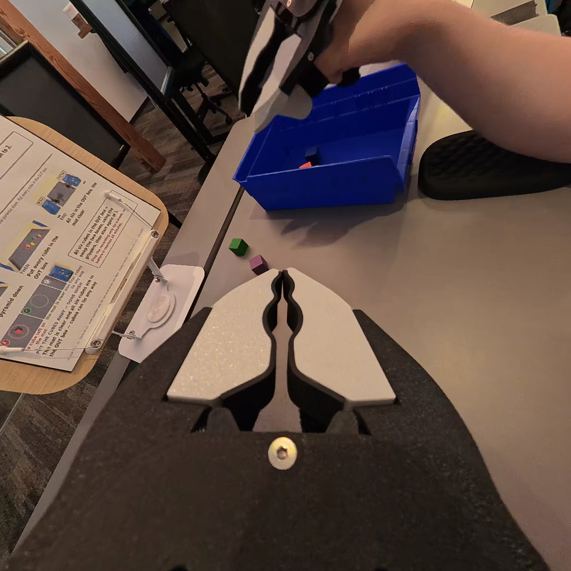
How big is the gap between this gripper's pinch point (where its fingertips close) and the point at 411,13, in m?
0.293

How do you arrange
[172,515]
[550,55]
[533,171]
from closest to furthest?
[172,515], [550,55], [533,171]

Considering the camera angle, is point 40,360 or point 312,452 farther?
point 40,360

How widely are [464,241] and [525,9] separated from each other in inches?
23.72

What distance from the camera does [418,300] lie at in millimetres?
319

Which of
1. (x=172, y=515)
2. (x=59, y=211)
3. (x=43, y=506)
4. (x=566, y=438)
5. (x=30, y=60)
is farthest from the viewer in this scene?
(x=30, y=60)

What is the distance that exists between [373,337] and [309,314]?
2.4cm

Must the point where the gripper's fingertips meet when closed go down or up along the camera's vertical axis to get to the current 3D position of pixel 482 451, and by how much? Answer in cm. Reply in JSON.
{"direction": "down", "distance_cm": 16.9}

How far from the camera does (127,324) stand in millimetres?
1792

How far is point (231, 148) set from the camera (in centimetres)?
73.5

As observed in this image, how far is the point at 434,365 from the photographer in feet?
0.918

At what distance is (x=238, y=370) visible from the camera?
0.232 ft

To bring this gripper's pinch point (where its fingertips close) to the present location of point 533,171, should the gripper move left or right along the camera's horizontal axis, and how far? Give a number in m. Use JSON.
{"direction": "right", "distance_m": 0.323}

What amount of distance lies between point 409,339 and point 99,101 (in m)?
3.259

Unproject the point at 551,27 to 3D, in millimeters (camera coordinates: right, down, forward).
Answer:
(469, -455, 423)

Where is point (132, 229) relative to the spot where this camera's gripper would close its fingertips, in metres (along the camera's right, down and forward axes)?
(-0.254, -0.086, 0.255)

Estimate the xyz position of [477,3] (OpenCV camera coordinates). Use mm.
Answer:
(467, -685, 581)

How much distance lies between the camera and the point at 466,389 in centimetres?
25.8

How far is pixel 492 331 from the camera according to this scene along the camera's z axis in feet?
0.888

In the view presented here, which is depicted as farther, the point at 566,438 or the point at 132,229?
the point at 132,229

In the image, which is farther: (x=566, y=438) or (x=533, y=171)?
(x=533, y=171)

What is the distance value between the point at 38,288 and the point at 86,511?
1.337ft

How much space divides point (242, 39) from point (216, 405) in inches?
59.34

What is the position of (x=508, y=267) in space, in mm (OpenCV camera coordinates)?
(271, -22, 292)

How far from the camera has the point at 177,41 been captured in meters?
3.771

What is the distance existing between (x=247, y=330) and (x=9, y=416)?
121.22 inches

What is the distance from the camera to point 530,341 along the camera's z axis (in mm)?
253
